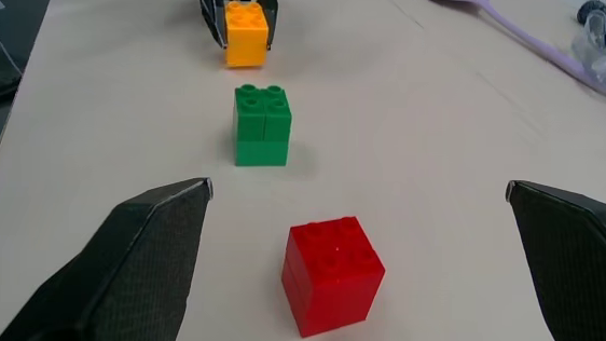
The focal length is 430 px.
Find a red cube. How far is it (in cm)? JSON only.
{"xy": [333, 271], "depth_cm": 16.2}
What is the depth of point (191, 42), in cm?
35.7
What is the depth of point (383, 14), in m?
0.508
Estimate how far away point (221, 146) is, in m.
0.263
